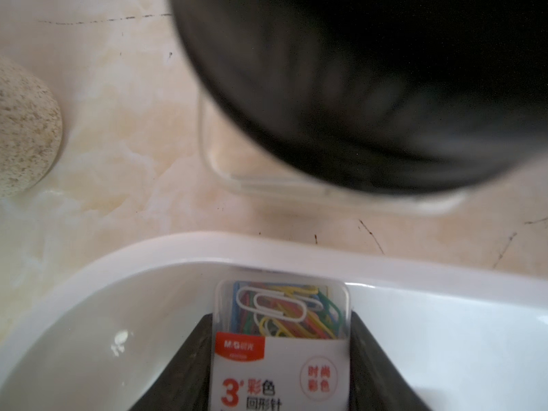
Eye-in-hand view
1. Need depth of the spot at pixel 148,17 from the camera. Report lengths in mm. Return JSON.
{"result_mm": 113}
2. How far away does the spot at pixel 121,378 sit from the point where this was shot? Report lengths in mm. Return JSON.
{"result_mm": 103}
3. Tell me the distance from the viewpoint to the spot at pixel 16,123. Report lengths in mm. Return JSON.
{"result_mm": 88}
4. Could you check if the spot at pixel 266,225 is closer to the camera than 200 millimetres? Return JSON.
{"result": true}
5. Estimate depth: the spot at pixel 132,336. Report lengths in mm. Return JSON.
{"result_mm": 104}
